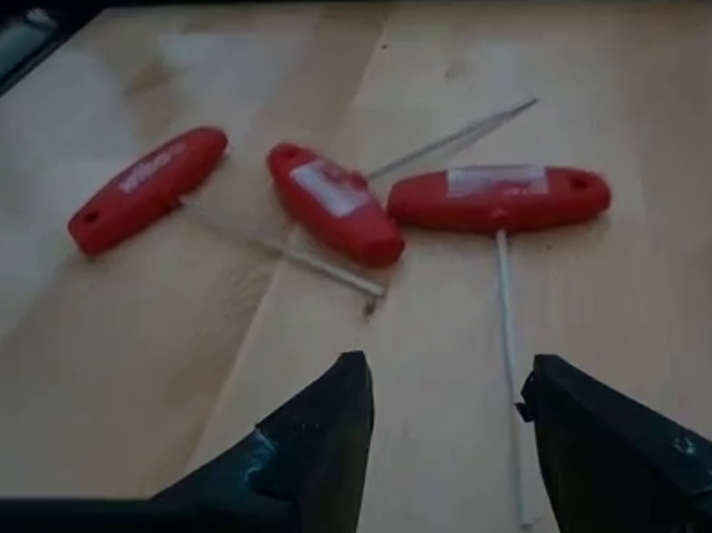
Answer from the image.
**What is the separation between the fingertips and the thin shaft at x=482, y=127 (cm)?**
17.1

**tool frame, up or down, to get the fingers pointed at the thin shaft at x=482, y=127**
up

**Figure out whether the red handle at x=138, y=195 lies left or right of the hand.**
left

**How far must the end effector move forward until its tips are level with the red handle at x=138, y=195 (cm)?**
12.7

